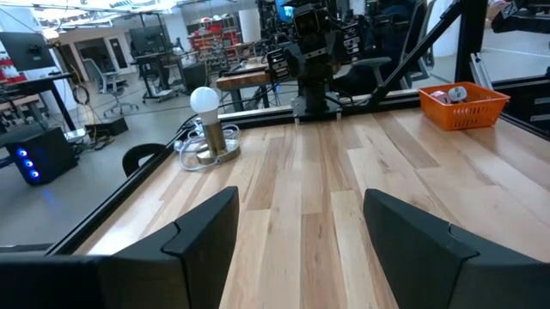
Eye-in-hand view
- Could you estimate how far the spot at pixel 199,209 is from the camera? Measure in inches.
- 3.3in
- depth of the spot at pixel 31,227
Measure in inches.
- 77.3in
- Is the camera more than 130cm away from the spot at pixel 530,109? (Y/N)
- N
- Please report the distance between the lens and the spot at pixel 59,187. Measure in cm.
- 252.1cm
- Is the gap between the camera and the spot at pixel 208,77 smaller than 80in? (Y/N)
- N
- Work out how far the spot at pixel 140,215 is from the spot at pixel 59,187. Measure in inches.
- 107.5in
